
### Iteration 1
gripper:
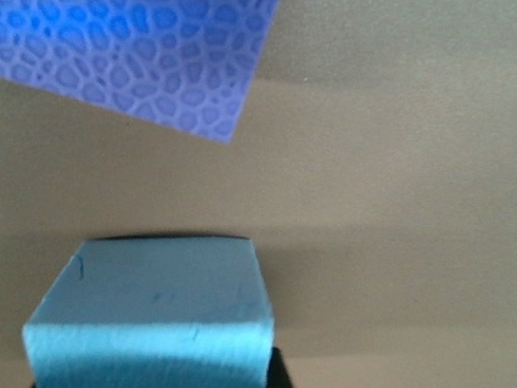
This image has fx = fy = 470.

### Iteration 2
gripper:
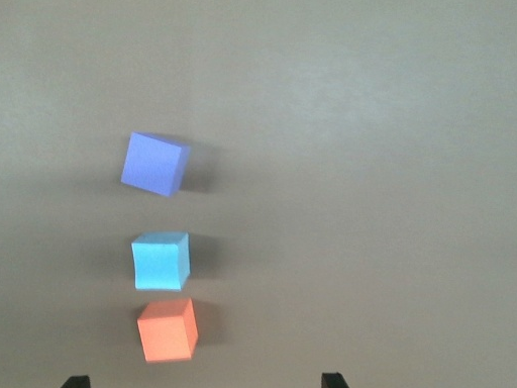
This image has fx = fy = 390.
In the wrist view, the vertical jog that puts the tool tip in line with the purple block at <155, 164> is 0.112 metres up.
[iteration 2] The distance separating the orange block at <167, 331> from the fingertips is 0.369 metres.
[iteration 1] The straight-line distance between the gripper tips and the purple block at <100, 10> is 0.125 metres.
